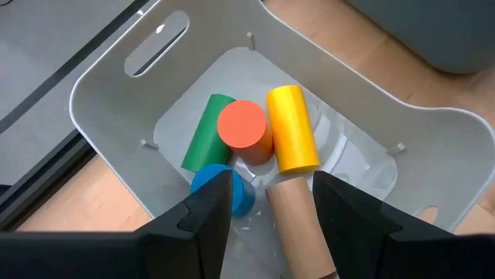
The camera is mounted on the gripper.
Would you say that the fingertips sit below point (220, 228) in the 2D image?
No
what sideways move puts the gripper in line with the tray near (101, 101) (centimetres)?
10.9 cm left
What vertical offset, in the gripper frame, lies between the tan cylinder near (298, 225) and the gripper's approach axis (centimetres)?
4.7 cm down
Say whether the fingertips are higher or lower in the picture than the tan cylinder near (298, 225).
Higher
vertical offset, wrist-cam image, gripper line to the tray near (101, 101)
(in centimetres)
2.4 cm up
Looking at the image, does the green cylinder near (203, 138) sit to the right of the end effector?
No
